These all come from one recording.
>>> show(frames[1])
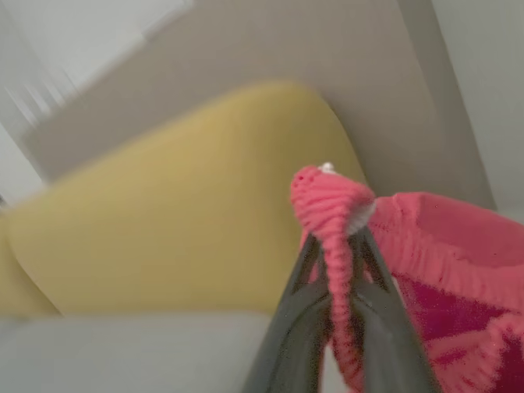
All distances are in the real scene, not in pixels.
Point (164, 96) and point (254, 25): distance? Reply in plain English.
Somewhere around 38.9 centimeters.

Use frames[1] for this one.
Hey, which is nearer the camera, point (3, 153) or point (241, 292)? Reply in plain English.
Point (241, 292) is in front.

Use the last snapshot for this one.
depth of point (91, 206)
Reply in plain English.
The depth is 103.9 centimeters.

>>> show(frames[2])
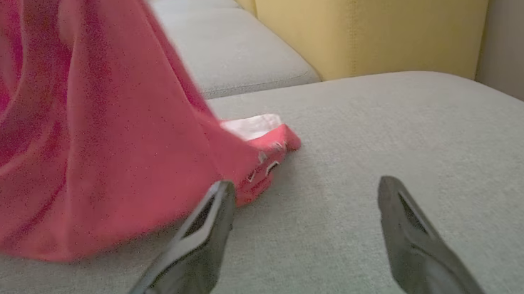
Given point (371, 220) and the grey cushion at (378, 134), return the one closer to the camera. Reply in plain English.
Closer: point (371, 220)

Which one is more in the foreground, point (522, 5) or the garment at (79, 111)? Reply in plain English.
The nearer one is the garment at (79, 111).

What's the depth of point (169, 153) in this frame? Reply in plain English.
22.2 centimeters from the camera.

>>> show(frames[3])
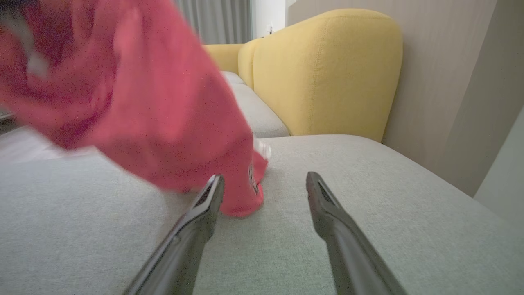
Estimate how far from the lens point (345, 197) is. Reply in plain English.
It's roughly 28.8 centimeters from the lens.

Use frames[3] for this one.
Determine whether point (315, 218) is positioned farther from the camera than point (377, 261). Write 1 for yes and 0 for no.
1

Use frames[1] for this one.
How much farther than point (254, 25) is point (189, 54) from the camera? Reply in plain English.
I'd say 15.3 centimeters.

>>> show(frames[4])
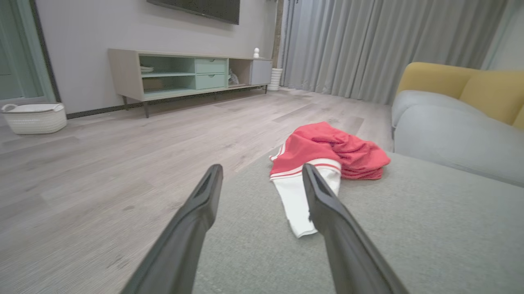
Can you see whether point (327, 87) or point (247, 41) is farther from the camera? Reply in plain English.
That would be point (327, 87).

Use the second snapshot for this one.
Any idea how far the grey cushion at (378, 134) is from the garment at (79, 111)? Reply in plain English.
Estimated: 26.1 centimeters.

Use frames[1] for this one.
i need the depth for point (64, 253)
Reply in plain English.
129.2 centimeters.

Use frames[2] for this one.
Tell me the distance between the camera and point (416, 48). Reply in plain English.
About 64.9 centimeters from the camera.

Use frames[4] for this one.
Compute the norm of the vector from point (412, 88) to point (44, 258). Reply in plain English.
329.5 centimeters

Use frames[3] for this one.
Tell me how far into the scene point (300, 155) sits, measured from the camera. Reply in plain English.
Roughly 40.3 centimeters from the viewpoint.

